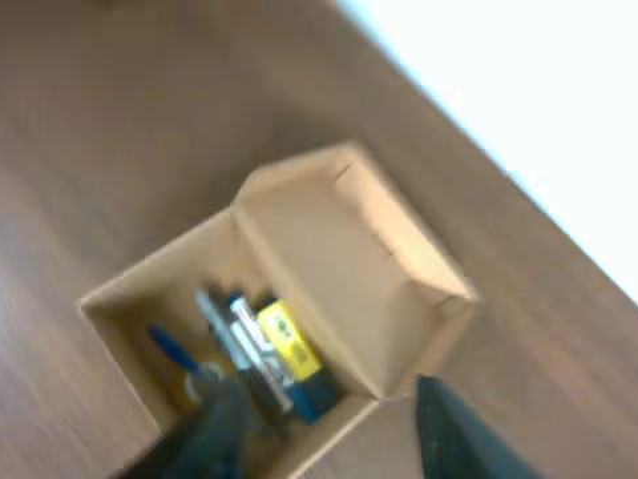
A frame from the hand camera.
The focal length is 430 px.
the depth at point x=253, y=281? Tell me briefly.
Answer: About 0.432 m.
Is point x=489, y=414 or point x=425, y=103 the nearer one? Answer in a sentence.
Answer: I'd say point x=489, y=414.
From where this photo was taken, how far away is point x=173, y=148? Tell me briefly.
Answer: About 0.465 m.
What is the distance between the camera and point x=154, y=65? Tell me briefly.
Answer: Depth: 0.490 m.
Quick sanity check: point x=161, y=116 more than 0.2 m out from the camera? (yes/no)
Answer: yes
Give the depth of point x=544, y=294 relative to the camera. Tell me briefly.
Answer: 0.482 m from the camera.
